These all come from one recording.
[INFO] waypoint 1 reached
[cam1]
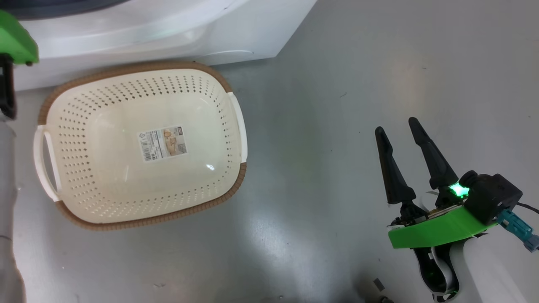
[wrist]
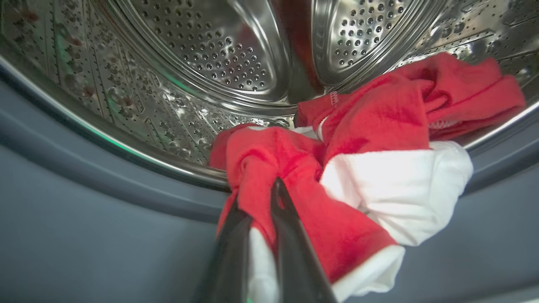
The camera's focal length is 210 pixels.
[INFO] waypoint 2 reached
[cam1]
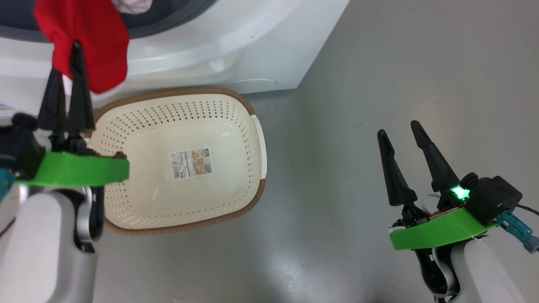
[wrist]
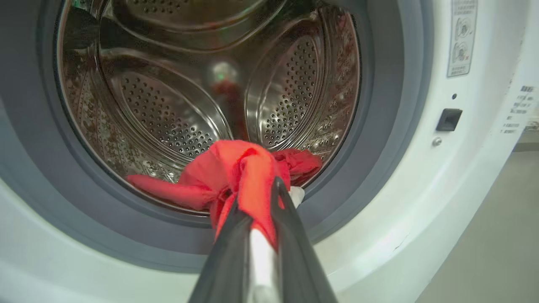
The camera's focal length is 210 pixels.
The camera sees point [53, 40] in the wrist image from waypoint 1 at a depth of 0.22 meters.
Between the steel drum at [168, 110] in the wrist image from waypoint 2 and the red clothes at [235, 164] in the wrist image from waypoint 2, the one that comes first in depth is the red clothes.
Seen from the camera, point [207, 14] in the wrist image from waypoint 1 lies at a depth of 0.30 meters.
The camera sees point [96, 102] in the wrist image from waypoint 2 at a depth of 0.39 meters.
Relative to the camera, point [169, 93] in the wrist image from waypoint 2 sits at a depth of 0.47 meters.
